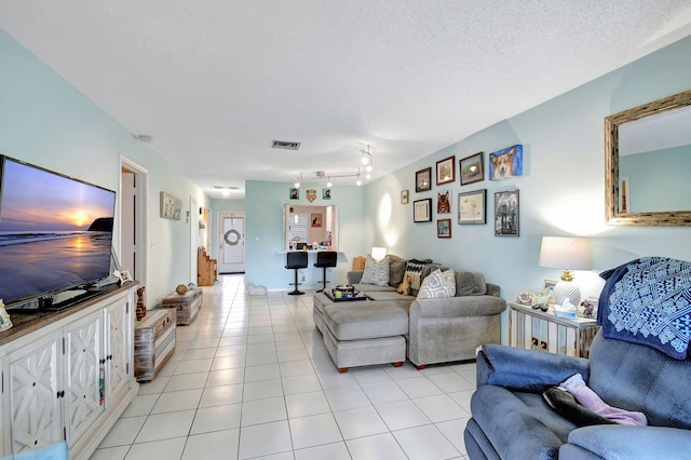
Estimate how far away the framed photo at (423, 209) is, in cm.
468.8
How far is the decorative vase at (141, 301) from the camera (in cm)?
315.8
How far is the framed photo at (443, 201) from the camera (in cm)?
416.8
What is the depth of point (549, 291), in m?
2.604
